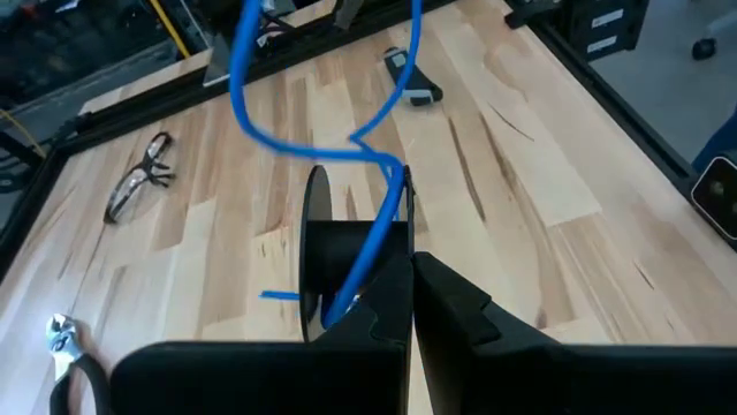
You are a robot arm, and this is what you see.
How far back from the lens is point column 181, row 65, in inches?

Looks like 27.5 in.

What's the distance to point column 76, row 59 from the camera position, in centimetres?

It's about 299.9 cm away.

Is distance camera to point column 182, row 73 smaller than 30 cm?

no

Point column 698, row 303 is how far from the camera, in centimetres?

Maybe 23.0 cm.

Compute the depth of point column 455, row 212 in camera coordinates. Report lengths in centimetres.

About 32.5 cm from the camera.

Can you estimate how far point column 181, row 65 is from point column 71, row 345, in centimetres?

53.3 cm

